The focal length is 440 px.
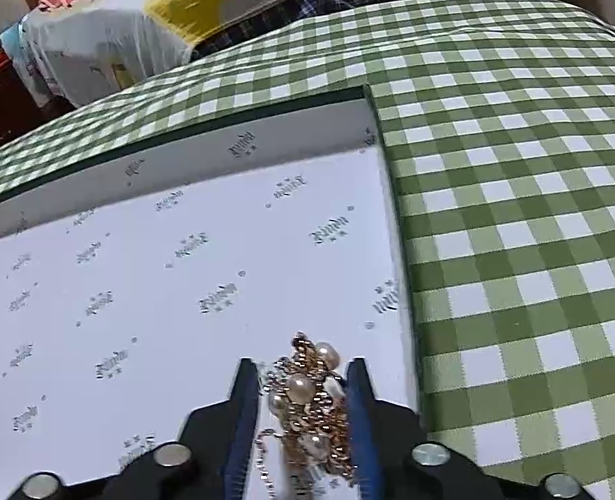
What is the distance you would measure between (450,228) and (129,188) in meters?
0.198

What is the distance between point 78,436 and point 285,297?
0.111 metres

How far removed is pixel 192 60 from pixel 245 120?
330mm

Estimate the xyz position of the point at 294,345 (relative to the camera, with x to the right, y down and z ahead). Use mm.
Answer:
(-5, 35, 160)

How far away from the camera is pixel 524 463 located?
0.370ft

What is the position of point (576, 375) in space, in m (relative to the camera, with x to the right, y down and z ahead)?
(0.093, 0.043, 0.126)

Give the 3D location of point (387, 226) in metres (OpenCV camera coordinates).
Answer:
(0.035, -0.010, 0.191)

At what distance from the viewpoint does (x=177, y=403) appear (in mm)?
159

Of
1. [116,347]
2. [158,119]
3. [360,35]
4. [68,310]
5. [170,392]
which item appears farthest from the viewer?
[360,35]

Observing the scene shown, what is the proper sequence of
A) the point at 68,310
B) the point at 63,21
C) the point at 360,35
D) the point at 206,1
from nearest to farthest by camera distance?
1. the point at 68,310
2. the point at 360,35
3. the point at 206,1
4. the point at 63,21

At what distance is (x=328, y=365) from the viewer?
0.148 m

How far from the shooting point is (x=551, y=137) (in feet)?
0.684

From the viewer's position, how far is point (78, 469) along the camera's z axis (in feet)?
0.480

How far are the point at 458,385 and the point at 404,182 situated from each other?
0.108m

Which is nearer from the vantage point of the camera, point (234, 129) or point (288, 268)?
point (288, 268)

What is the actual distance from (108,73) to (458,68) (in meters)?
0.700

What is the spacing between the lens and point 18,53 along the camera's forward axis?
175.7 cm

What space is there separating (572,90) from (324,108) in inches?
6.61

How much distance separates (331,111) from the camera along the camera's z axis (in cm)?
22.4

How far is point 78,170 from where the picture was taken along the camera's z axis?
258 mm

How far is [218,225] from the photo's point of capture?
0.223 metres

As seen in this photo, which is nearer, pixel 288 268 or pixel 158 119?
pixel 288 268

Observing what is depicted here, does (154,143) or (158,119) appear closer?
(154,143)
